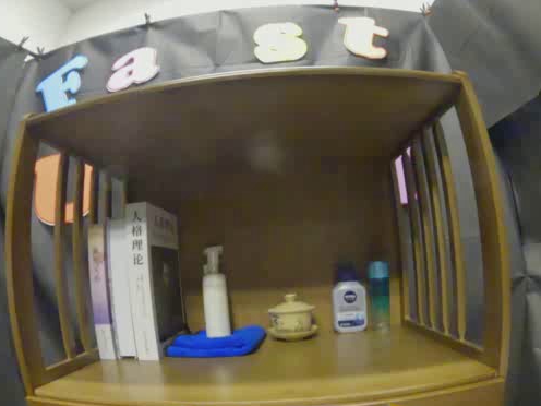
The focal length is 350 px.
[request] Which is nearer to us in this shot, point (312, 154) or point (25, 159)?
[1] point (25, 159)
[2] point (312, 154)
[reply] 1
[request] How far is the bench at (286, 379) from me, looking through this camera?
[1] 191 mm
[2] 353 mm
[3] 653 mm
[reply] 2
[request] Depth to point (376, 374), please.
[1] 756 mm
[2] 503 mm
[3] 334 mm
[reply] 3
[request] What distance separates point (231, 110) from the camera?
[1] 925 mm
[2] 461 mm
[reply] 2
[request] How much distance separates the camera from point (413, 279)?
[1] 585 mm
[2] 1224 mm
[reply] 1
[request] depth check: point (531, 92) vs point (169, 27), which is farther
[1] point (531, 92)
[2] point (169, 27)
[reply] 2
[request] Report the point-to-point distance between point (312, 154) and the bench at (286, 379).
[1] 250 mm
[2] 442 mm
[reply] 2
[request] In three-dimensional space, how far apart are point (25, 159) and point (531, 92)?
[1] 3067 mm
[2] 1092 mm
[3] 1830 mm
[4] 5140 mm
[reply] 2
